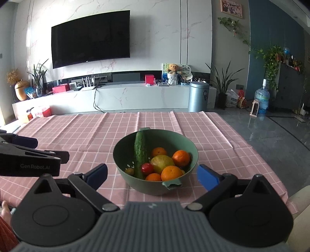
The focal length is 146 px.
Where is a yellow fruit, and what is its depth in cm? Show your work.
Position in the image: (161, 162)
Opposite edges: (152, 167), (171, 157)
Apparent size = sqrt((171 - 152)^2 + (167 - 157)^2) = 21 px
Physical size ≈ 4.7 cm
Depth = focal length * physical size / apparent size = 146 * 4.7 / 21 = 32.7 cm
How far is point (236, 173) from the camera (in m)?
0.346
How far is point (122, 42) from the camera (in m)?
1.607
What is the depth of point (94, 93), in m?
1.759
